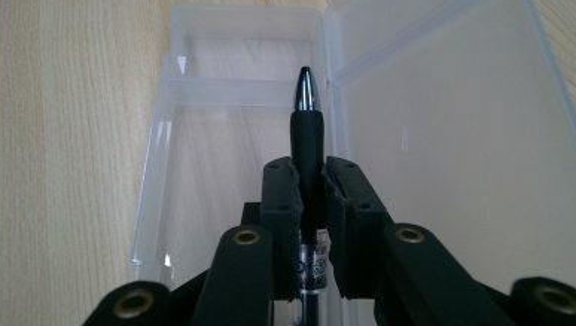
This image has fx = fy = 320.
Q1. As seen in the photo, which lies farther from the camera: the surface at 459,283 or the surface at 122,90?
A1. The surface at 122,90

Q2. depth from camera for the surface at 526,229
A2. 14.2 cm

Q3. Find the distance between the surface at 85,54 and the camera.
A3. 15.8 cm

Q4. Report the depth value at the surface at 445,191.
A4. 14.6 cm

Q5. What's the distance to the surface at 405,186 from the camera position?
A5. 14.6 cm

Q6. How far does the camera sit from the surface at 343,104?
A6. 15.9 cm

